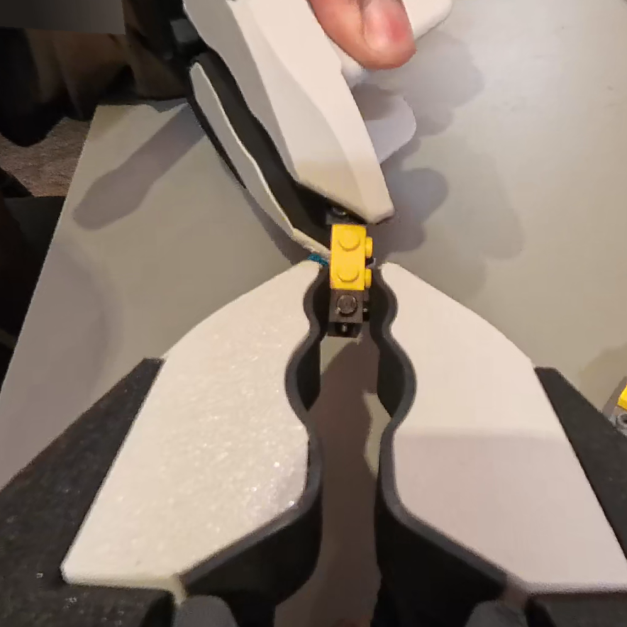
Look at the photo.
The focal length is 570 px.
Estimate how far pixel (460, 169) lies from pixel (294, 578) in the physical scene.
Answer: 0.197 m
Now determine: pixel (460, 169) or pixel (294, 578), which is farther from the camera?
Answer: pixel (460, 169)
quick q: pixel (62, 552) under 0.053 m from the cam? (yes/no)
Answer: no
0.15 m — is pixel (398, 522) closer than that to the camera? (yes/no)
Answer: yes
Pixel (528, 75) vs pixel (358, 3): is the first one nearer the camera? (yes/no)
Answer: no
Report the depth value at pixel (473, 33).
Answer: 0.278 m
